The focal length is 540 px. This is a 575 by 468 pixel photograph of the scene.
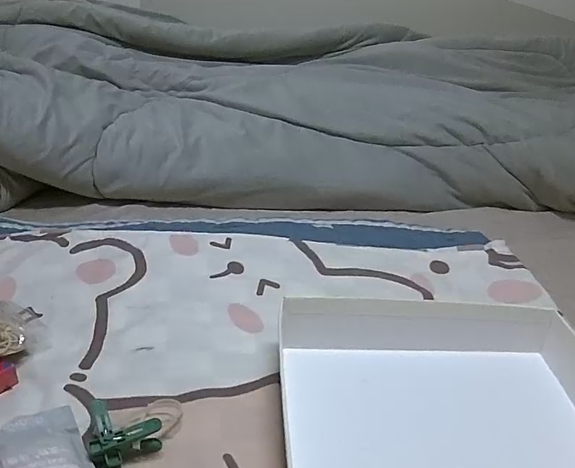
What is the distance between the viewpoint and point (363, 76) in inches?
37.23

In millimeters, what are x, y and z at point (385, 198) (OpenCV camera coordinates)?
(147, -57, 810)

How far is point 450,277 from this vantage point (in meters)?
0.615

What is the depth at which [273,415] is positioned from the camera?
0.387 m

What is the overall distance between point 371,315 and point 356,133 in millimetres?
433

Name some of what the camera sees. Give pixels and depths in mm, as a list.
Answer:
- empty white box (437, 423): 388 mm

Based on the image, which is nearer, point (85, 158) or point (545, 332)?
point (545, 332)

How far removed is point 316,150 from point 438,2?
71.5cm

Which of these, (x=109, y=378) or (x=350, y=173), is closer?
(x=109, y=378)

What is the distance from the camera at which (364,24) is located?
1.132 meters

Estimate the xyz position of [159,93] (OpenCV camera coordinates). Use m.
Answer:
(-0.207, -0.239, 0.863)

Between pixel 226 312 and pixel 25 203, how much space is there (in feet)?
1.532

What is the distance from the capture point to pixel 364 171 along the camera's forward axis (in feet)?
2.646

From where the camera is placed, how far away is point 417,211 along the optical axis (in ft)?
2.767

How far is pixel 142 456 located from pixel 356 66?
0.876 metres

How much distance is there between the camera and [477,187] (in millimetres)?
852

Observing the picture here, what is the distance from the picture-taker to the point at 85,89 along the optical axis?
0.798m

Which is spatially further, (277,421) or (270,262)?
(270,262)
